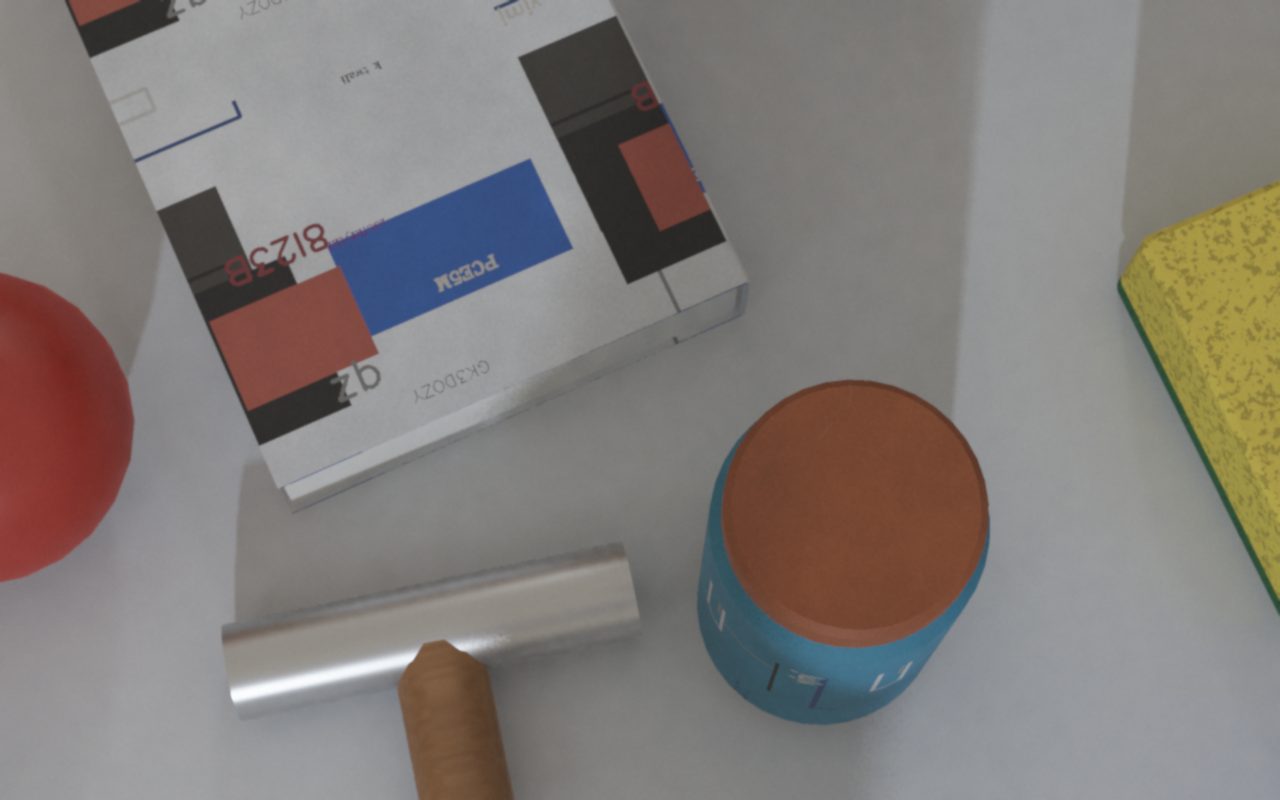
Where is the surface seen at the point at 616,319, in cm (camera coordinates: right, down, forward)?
(-0.6, -2.2, 73.1)

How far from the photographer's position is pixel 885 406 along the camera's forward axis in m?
0.622

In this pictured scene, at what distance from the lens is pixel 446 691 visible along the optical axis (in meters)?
0.712

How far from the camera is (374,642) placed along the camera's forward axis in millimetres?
714

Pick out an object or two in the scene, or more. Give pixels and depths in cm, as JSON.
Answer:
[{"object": "jar", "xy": [840, 550], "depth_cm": 61.4}]

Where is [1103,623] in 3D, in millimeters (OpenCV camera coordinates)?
(128, 62, 743)

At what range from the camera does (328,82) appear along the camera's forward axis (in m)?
0.748

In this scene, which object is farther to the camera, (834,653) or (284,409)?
(284,409)

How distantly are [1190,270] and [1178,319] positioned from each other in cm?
1.4

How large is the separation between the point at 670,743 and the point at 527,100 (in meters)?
0.182

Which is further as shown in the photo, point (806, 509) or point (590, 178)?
point (590, 178)

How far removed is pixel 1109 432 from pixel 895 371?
0.062m

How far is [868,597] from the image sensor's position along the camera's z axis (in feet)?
2.005

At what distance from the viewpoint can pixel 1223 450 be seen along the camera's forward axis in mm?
732

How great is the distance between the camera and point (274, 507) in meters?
0.750

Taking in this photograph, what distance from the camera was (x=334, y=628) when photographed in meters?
0.716

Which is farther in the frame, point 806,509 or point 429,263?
point 429,263

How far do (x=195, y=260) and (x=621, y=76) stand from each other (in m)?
0.128
